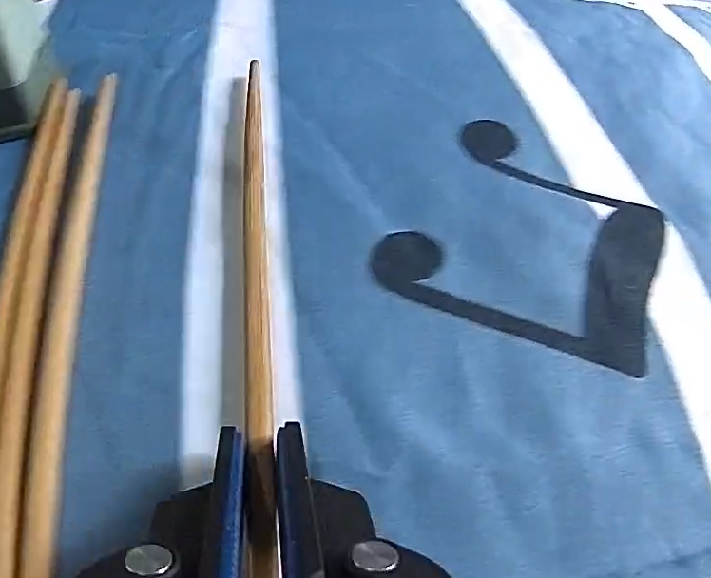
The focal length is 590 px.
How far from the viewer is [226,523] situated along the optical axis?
0.283 ft

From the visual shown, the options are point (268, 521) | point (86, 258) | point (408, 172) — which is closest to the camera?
point (268, 521)

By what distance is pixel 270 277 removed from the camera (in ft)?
0.523

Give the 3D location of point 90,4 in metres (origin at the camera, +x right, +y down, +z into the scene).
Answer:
(-0.144, -0.163, 0.280)

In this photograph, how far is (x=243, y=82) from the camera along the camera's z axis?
0.733ft

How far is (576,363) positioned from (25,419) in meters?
0.140

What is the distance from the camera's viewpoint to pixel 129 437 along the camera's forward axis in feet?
0.416

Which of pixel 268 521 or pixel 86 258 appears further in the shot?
pixel 86 258

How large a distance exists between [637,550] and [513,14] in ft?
0.858

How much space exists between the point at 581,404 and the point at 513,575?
0.153 feet

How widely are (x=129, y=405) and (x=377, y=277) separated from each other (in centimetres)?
7.4

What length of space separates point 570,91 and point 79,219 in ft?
0.657

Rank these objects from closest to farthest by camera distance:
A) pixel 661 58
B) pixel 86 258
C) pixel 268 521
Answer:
pixel 268 521, pixel 86 258, pixel 661 58

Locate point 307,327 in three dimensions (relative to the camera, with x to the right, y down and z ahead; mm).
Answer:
(-12, 10, 150)

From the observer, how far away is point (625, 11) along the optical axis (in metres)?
0.301

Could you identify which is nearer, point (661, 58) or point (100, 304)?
point (100, 304)

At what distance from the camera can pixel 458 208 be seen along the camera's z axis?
0.180m

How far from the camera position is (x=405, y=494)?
0.402 ft

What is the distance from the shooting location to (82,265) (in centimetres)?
15.7

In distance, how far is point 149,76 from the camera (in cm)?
22.7

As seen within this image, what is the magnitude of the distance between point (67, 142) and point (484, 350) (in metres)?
0.161

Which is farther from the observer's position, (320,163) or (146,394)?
(320,163)

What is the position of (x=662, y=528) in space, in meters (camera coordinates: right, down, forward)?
(0.075, 0.055, 0.117)
